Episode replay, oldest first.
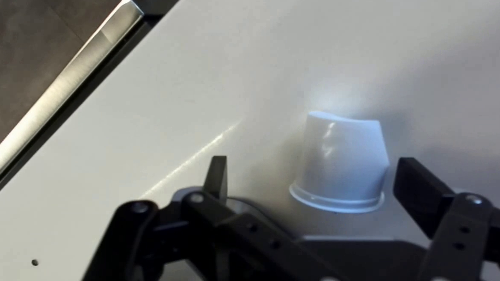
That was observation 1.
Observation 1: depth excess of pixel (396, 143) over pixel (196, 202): 76 millimetres
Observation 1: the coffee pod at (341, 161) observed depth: 164 millimetres
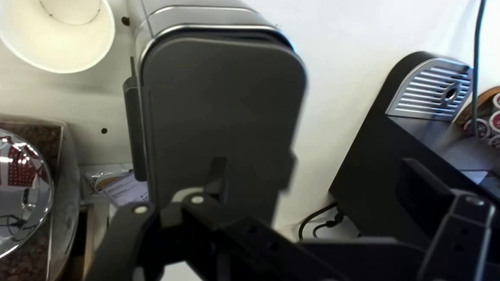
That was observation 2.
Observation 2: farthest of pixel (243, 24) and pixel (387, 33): Pixel (387, 33)
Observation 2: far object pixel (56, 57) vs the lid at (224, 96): Pixel (56, 57)
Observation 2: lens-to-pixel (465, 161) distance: 511 millimetres
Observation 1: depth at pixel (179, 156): 216 millimetres
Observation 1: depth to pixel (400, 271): 84 millimetres
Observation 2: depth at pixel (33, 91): 393 millimetres
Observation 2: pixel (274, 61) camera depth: 235 millimetres
